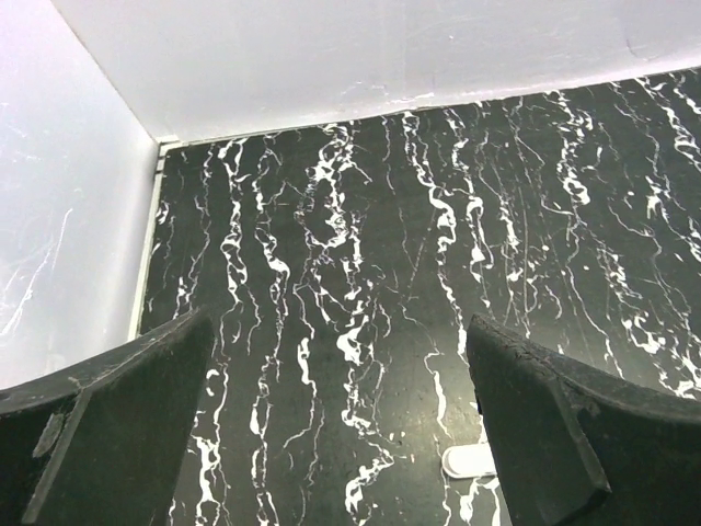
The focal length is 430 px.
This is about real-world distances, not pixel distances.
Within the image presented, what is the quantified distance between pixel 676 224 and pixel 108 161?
2.336 feet

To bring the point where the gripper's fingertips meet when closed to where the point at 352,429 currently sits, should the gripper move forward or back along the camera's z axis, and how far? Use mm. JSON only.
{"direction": "forward", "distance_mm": 293}

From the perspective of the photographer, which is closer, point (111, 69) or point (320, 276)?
point (320, 276)

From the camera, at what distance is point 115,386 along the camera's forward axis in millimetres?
86

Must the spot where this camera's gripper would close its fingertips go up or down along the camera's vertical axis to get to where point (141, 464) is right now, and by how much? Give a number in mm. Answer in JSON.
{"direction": "down", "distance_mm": 27}

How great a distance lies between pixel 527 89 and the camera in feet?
2.059

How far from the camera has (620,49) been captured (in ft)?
1.953

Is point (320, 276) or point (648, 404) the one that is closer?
point (648, 404)

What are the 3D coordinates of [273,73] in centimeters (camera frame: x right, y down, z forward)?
(-9.6, -26.6, 59.4)

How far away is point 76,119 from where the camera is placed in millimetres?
509

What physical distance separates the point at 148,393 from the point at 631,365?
48.5 cm

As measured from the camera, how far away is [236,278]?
54.3cm

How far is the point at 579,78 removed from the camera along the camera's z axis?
0.619m

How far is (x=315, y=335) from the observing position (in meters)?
0.495

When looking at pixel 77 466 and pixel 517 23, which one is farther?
pixel 517 23

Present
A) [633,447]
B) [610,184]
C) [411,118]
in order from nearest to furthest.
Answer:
1. [633,447]
2. [610,184]
3. [411,118]

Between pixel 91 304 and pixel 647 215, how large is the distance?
0.673 m

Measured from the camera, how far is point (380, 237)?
1.787 feet

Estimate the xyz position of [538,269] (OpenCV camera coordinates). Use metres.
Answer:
(0.228, 0.004, 0.498)

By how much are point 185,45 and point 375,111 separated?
0.274 m

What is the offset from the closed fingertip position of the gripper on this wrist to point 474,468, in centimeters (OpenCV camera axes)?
(11.9, 16.1, 22.9)

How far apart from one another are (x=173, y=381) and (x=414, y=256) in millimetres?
433

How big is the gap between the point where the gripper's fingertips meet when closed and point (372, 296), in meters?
0.362

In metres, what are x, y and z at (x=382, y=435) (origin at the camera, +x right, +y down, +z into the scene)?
(0.041, 0.173, 0.436)

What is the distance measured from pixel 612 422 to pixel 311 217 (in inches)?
20.45

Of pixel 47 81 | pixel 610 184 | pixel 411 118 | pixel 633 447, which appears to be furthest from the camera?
pixel 411 118

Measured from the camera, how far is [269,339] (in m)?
0.500
